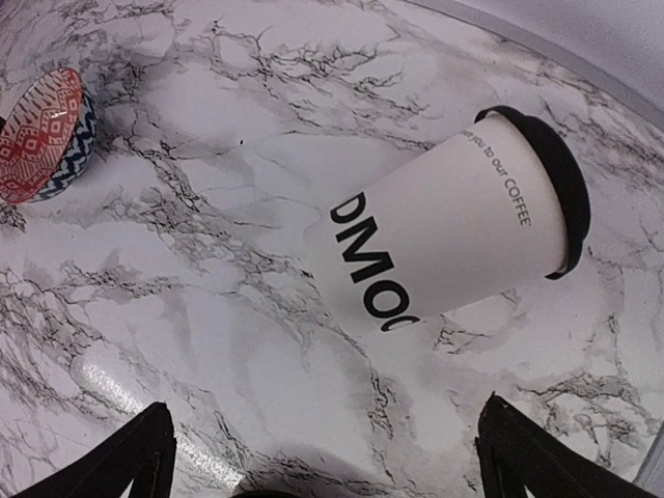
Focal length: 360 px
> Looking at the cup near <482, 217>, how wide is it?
Just about 6.7 centimeters.
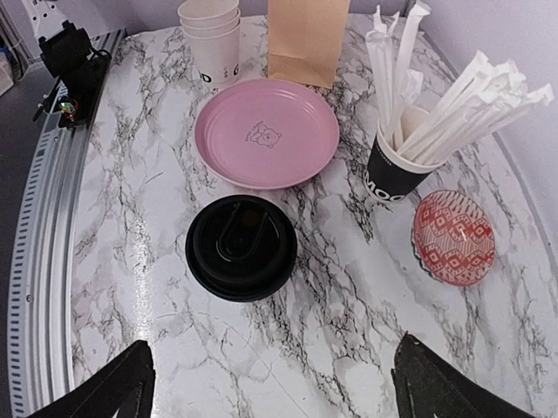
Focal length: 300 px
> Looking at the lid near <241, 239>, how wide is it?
Just about 8.6 centimeters.
